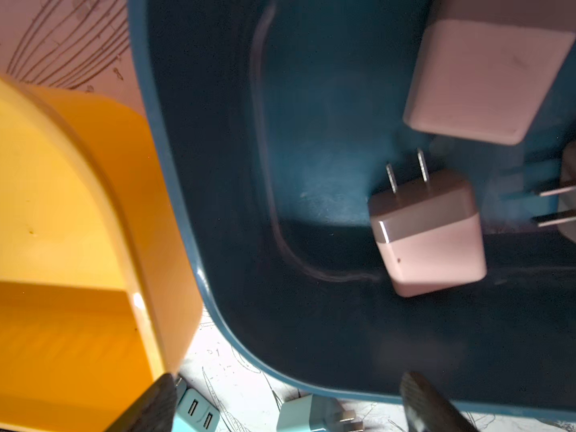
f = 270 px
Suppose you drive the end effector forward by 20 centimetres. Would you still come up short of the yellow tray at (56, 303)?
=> Nope
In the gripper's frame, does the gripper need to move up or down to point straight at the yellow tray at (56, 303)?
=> down
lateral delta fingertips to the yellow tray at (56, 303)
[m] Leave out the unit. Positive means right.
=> -0.176
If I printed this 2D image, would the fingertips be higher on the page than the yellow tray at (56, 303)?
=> Nope
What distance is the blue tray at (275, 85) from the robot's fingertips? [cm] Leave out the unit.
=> 12.2
